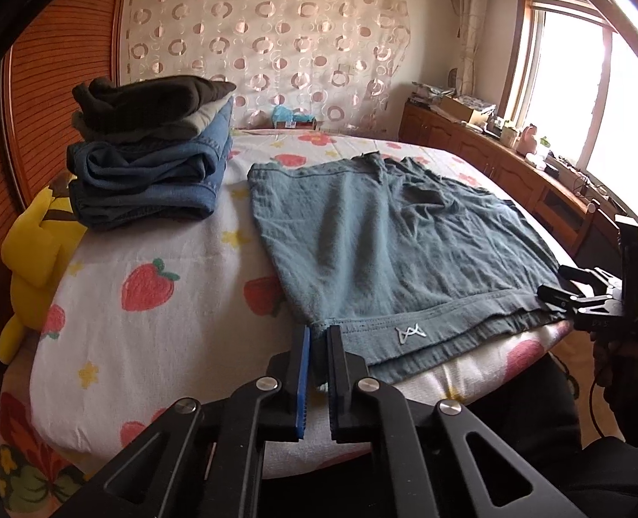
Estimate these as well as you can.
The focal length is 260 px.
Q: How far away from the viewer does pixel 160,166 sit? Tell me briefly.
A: Pixel 160,166 sits about 19.4 centimeters away.
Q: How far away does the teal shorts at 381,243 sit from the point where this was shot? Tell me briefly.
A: I'd estimate 23.2 centimeters.
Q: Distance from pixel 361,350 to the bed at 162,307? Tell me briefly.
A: ~13.7 centimeters
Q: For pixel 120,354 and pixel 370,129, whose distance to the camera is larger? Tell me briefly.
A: The more distant is pixel 370,129.
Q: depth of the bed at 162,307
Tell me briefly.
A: Maybe 16.0 centimeters.
